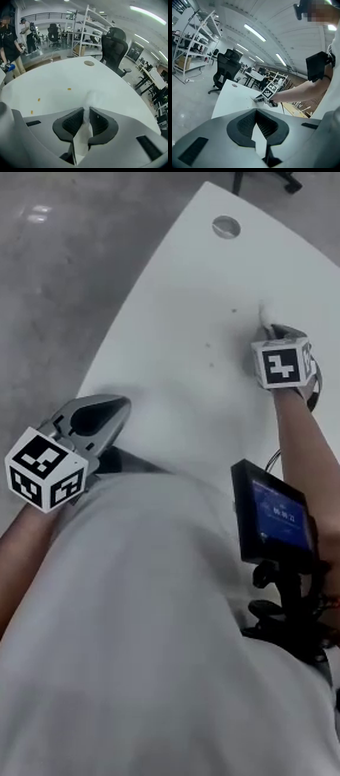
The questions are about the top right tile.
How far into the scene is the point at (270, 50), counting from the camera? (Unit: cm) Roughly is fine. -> It's about 319 cm away.
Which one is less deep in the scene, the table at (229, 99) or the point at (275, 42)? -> The table at (229, 99), by the look of it.
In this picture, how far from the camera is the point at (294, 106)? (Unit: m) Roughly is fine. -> Roughly 1.02 m.
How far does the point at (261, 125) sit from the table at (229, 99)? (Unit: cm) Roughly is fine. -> About 25 cm.
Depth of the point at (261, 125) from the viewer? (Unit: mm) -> It's roughly 83 mm from the lens.
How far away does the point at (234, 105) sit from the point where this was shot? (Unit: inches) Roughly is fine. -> That's 10 in.
